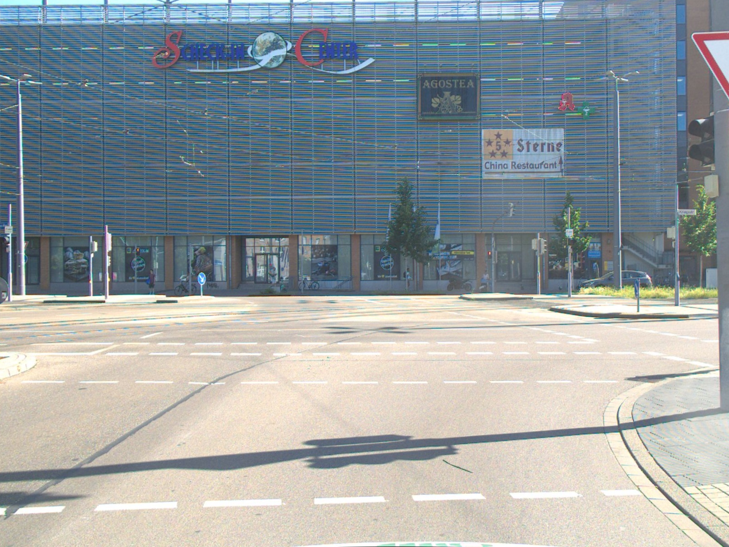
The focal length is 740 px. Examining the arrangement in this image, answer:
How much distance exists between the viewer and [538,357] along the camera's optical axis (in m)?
12.7

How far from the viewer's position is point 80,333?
56.9 feet

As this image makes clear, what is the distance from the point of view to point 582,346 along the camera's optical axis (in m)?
14.4

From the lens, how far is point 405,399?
890 cm

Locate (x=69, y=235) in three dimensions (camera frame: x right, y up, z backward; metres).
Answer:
(-25.20, 3.10, -64.18)

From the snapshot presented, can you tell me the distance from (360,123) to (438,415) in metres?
56.5

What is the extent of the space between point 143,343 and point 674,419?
405 inches

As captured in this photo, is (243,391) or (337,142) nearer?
(243,391)

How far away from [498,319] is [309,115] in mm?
44825

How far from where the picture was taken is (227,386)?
963 cm

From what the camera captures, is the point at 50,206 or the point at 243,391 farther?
the point at 50,206

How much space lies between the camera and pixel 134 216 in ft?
209

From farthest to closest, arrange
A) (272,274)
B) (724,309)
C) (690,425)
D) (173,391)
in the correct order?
(272,274) > (724,309) > (173,391) > (690,425)

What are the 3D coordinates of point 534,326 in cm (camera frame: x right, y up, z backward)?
(433, -129, -1862)

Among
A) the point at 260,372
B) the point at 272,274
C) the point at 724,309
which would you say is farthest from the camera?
the point at 272,274

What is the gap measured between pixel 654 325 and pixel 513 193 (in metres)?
44.0

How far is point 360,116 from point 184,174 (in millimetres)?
15803

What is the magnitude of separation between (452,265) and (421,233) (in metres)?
10.1

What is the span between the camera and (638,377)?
35.2 ft

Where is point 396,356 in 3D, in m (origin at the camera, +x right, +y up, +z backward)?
(0.55, -1.37, -12.75)

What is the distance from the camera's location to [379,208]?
6247cm

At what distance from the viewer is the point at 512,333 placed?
1690cm

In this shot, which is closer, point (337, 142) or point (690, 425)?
point (690, 425)
